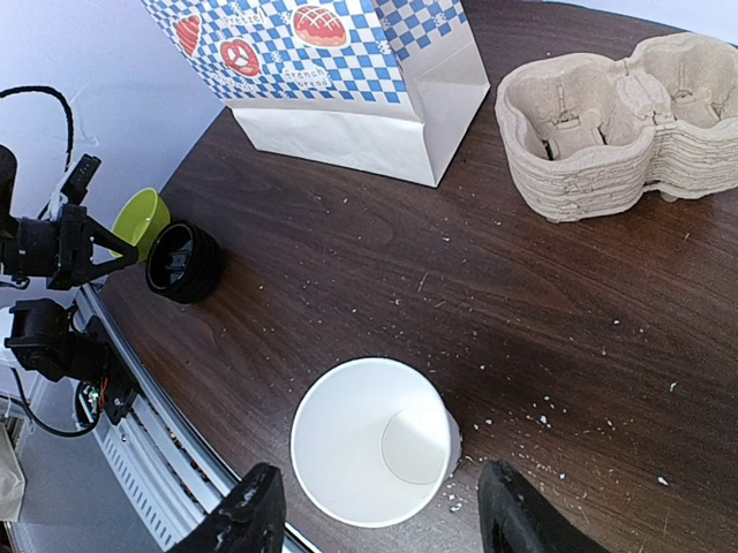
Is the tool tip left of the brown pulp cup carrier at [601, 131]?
Yes

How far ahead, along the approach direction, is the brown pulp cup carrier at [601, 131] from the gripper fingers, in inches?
Approximately 8.3 in

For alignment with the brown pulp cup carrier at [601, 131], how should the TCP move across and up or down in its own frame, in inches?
6.7 in to the right / 3.4 in up

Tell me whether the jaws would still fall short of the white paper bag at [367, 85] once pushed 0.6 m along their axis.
No

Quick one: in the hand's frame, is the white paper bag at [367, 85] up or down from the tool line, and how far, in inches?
4.3 in up

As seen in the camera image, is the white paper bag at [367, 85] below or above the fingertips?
Above

